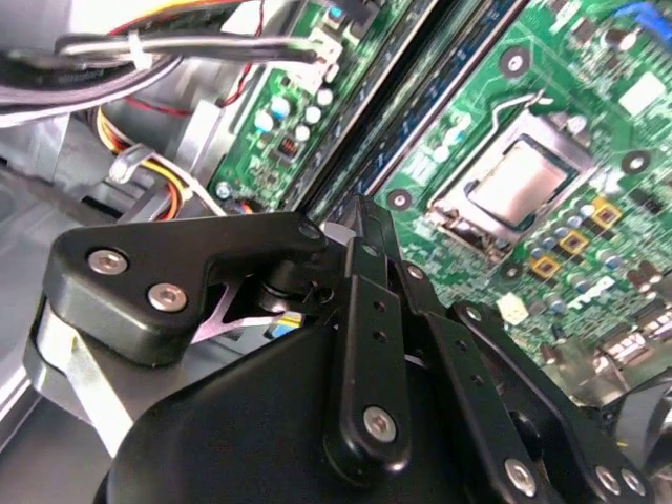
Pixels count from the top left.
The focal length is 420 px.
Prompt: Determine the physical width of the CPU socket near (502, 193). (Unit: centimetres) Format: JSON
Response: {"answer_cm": 6.7}

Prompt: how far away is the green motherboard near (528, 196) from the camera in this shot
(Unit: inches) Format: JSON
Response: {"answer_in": 7.5}

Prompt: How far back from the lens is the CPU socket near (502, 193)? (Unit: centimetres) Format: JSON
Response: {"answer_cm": 19.0}

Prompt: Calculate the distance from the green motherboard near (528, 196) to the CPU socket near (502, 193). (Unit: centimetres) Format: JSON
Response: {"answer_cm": 1.2}

